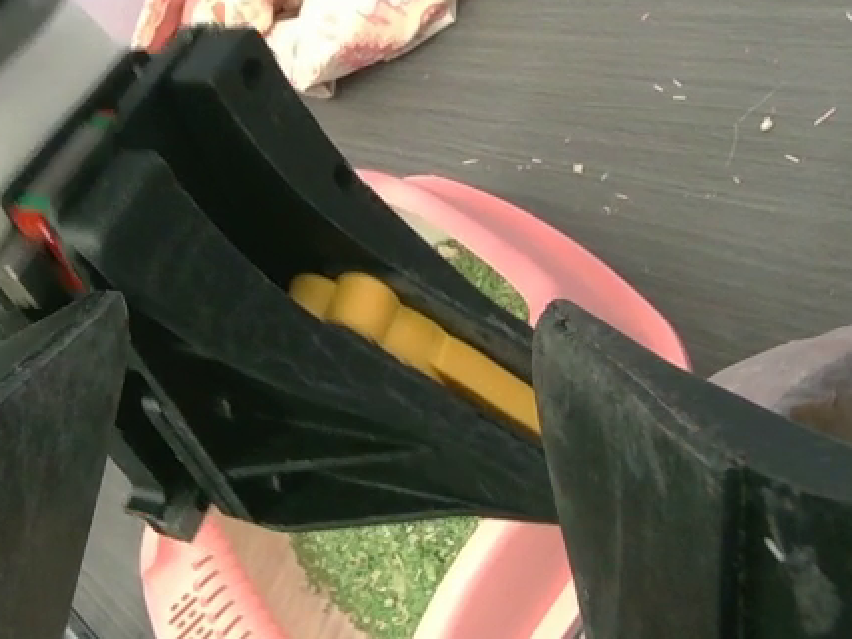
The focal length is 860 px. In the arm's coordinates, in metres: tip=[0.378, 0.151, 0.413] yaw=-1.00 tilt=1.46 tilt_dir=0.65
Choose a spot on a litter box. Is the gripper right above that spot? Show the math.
Litter box: at (243, 624)
Spot straight below the gripper: (433, 372)
Gap right in the image ≈ -0.310 m
Gap up in the image ≈ 0.000 m
Image right, in the arm's axes = (cos(yaw), sin(yaw)) = (cos(-1.00), sin(-1.00)) = (0.540, -0.841)
Image up, in the arm's axes = (-sin(yaw), cos(yaw)) = (0.841, 0.540)
Move = gap right * image right + gap up * image up = -0.310 * (0.540, -0.841) + 0.000 * (0.841, 0.540) = (-0.167, 0.261) m
New position = tip + move = (0.378, 0.151) + (-0.167, 0.261) = (0.211, 0.412) m
Length of the move = sqrt((-0.167)^2 + 0.261^2) = 0.310 m
Lined up (within 0.02 m)? 0.310 >= 0.02, so no
